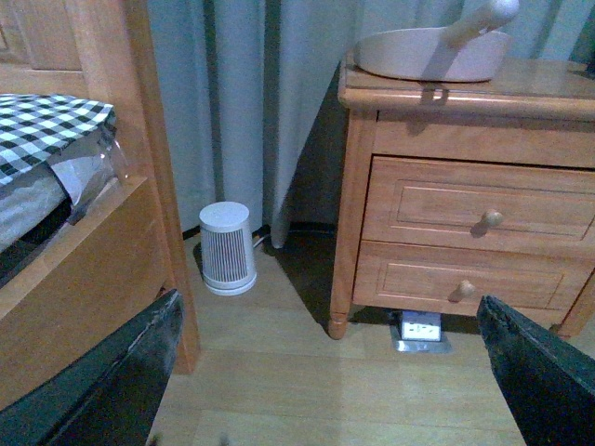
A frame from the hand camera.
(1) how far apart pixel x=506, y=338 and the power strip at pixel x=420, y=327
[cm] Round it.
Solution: Around 73 centimetres, point to point.
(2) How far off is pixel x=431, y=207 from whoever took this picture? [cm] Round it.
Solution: Somewhere near 57 centimetres.
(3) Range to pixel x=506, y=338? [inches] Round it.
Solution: The camera is 4 inches from pixel x=506, y=338.
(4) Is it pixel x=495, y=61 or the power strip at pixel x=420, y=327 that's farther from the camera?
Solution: My answer is the power strip at pixel x=420, y=327.
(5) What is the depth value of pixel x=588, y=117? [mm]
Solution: 458 millimetres or so.
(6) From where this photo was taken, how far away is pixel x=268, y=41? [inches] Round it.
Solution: The depth is 31 inches.
